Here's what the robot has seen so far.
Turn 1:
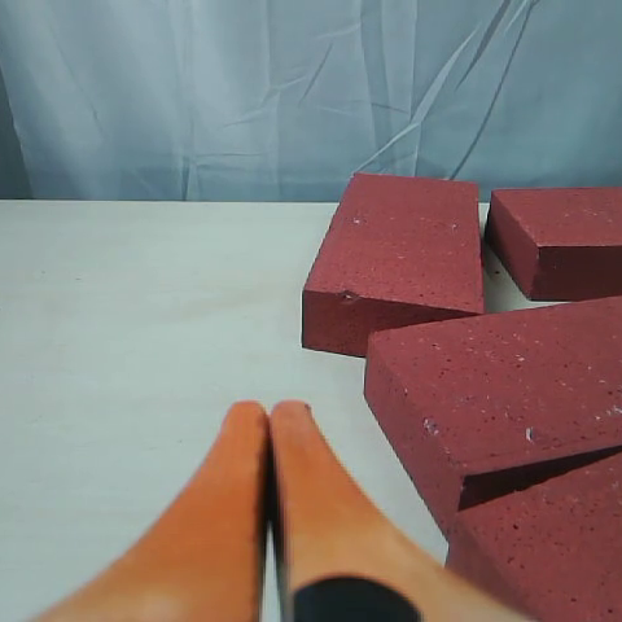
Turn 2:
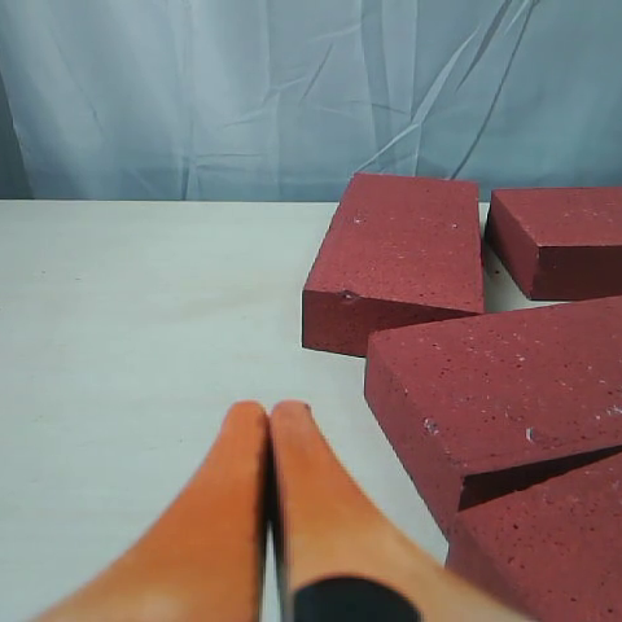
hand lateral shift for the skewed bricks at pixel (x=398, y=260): Right by 10 centimetres
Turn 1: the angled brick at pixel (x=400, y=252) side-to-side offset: Right by 10 centimetres
